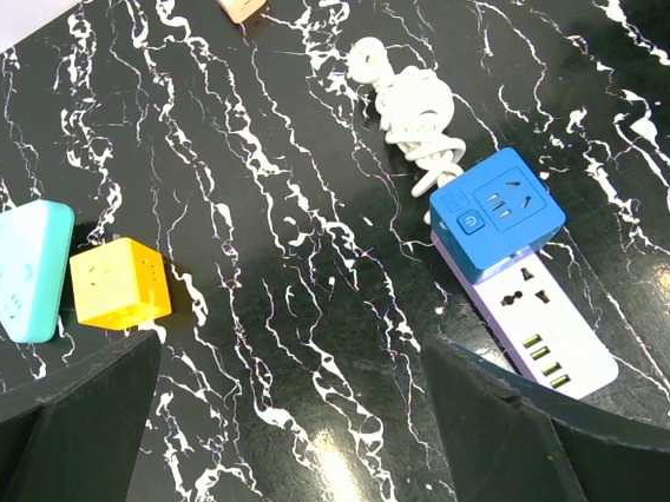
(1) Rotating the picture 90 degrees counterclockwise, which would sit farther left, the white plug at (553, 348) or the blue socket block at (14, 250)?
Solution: the blue socket block
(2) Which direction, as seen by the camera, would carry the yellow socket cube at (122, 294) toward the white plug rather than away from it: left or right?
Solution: right
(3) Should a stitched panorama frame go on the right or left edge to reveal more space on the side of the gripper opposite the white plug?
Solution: left
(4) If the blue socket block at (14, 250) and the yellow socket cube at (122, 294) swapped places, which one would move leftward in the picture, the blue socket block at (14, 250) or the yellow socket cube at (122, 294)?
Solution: the yellow socket cube
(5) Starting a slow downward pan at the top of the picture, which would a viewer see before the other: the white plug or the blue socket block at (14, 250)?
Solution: the blue socket block
